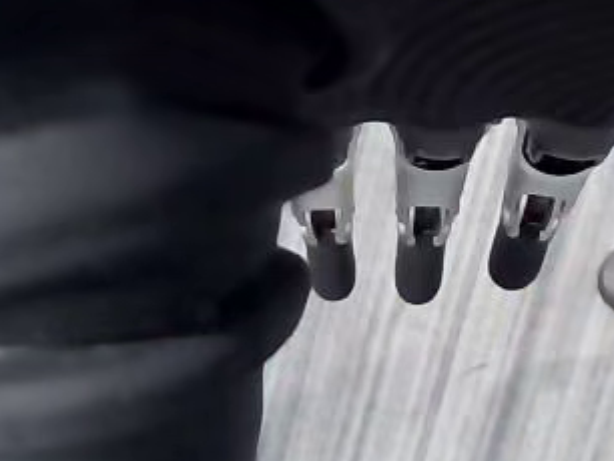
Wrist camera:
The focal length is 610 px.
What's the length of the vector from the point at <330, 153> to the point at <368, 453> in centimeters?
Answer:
54.5 centimeters
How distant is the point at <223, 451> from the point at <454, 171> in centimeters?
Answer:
9.2 centimeters
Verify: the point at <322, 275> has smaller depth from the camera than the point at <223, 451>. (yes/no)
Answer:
No
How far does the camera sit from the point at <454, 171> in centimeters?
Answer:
14.1 centimeters
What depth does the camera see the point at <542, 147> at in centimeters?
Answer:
11.1 centimeters
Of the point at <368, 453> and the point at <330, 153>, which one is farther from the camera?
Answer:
The point at <368, 453>
